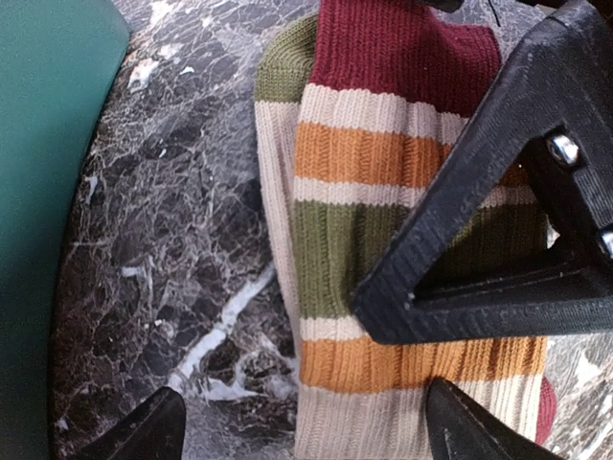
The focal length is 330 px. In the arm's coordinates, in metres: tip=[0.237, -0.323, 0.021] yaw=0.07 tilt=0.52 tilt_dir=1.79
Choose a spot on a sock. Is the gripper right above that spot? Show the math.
Sock: at (400, 77)
Going straight down, the gripper lands at: (306, 405)
Error right in the picture: about 0.031 m
Error up in the picture: about 0.100 m
Picture right, in the arm's axes = (cos(yaw), sin(yaw)) = (cos(0.07), sin(0.07)) = (0.998, 0.070)
Picture up, in the arm's axes = (-sin(yaw), cos(yaw)) = (-0.070, 0.998)
Move = error right * picture right + error up * picture up = 0.031 * (0.998, 0.070) + 0.100 * (-0.070, 0.998) = (0.024, 0.102) m
Target = tip + move = (0.237, -0.323) + (0.024, 0.102) = (0.261, -0.221) m
Distance to move = sqrt(0.024^2 + 0.102^2) = 0.105 m
Lined up (within 0.02 m)? 0.105 >= 0.02, so no
